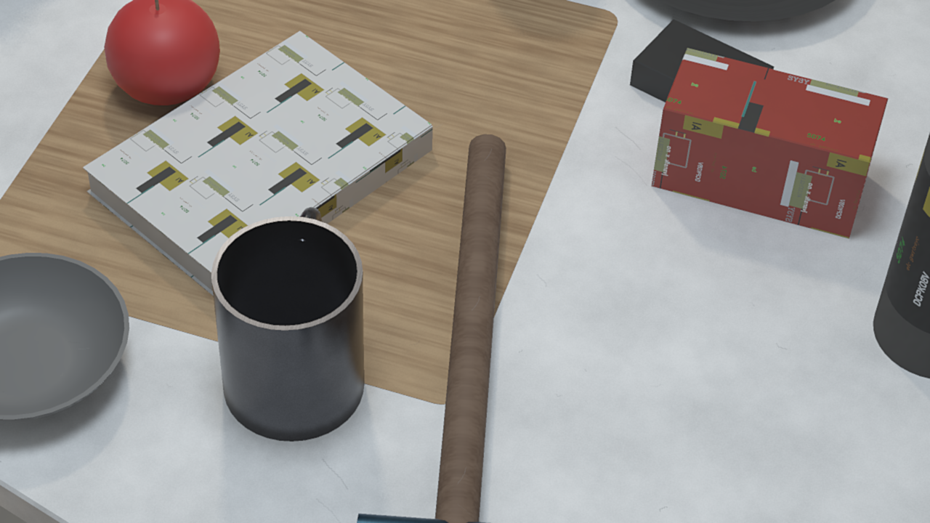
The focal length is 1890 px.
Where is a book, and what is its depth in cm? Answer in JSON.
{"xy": [258, 154], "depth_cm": 123.5}
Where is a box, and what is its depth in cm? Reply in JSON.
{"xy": [767, 142], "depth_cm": 119.6}
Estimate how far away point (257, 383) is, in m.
1.08
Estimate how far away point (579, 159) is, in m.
1.27
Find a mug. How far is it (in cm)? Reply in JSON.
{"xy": [290, 361], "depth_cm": 105.5}
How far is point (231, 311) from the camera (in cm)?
104.2
